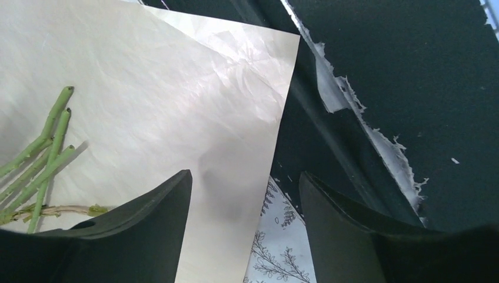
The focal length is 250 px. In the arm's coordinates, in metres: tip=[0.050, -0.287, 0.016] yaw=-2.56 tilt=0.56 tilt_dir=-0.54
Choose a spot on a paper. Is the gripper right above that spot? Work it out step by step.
Paper: at (179, 76)
Where the gripper would land: (251, 168)
Offset right in the picture: about -0.043 m
Offset up in the picture: about 0.055 m
Picture right, in the arm's axes = (cos(yaw), sin(yaw)) = (cos(-2.56), sin(-2.56)) = (-0.836, -0.549)
Picture up, in the arm's axes = (-sin(yaw), cos(yaw)) = (0.549, -0.836)
Move = offset right * picture right + offset up * picture up = -0.043 * (-0.836, -0.549) + 0.055 * (0.549, -0.836) = (0.066, -0.022) m
New position = tip + move = (0.050, -0.287) + (0.066, -0.022) = (0.116, -0.309) m
Distance to move = sqrt(0.066^2 + (-0.022)^2) = 0.070 m
Lined up (within 0.02 m)? 0.070 >= 0.02, so no
